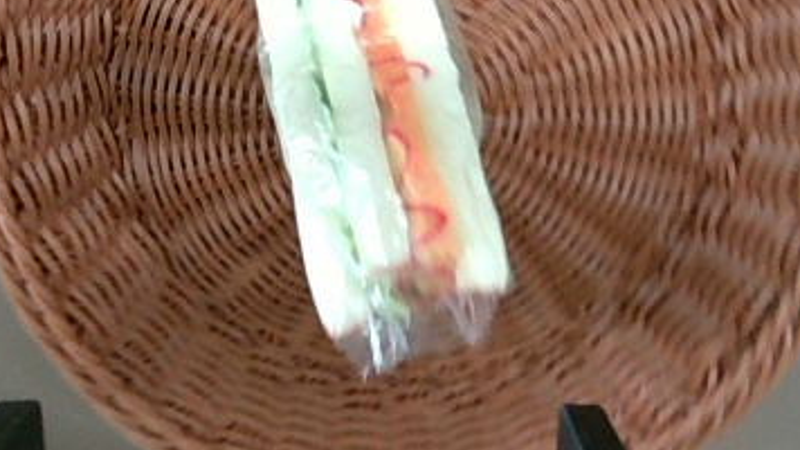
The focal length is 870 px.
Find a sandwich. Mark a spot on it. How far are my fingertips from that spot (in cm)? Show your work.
Where the fingertips would meet: at (307, 417), depth: about 16.3 cm
Sandwich: at (371, 111), depth: about 22.5 cm
Forward = object depth - fingertip depth = 22.5 - 16.3 = 6.2 cm
Right of the fingertips: about 1.2 cm
Down from the fingertips: about -5.9 cm
Distance = sqrt(forward^2 + right^2 + down^2) = sqrt(6.2^2 + 1.2^2 + (-5.9)^2) = 8.6 cm
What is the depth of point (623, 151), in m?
0.31
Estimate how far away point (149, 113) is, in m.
0.32
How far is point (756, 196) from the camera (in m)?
0.30
